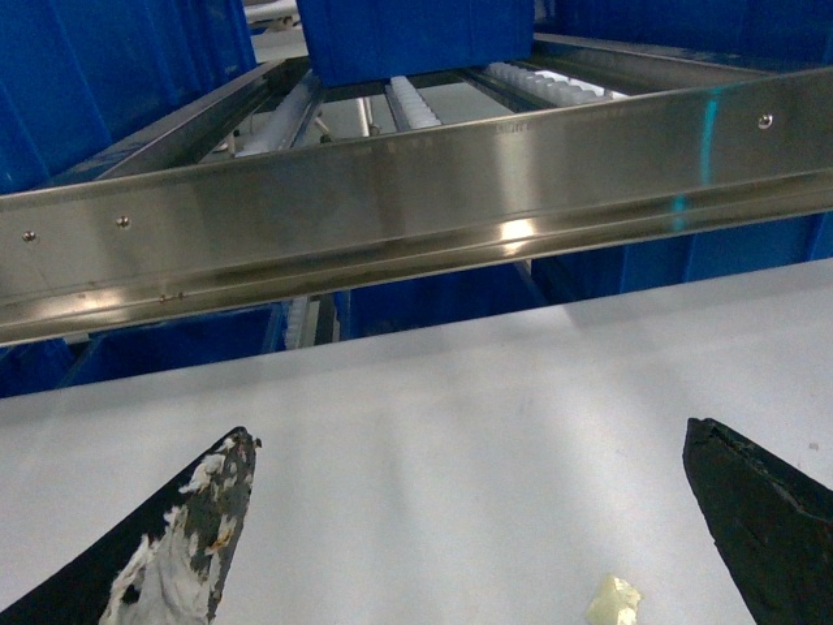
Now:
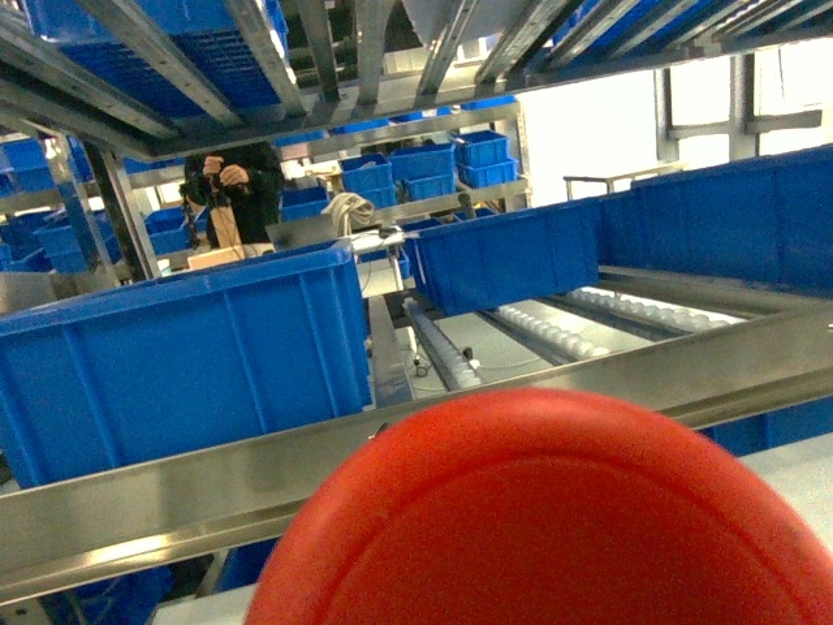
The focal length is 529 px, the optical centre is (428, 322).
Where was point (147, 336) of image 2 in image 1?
out of view
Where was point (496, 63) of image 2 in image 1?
out of view
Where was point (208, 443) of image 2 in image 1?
out of view
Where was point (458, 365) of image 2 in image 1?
[273, 142]
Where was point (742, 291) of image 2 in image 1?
[679, 62]
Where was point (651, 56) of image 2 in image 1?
out of view
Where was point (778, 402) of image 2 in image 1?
[659, 229]
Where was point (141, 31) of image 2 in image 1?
out of view
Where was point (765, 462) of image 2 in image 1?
[637, 304]
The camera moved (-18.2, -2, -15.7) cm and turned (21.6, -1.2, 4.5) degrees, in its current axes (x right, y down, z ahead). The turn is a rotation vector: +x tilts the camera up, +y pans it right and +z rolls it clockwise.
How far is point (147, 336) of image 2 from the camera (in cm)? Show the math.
Same point in image 1: out of view, so can't triangulate
Estimated depth ~ 43.4 cm
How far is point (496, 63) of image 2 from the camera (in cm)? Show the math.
Same point in image 1: out of view, so can't triangulate
Estimated depth ~ 109.7 cm
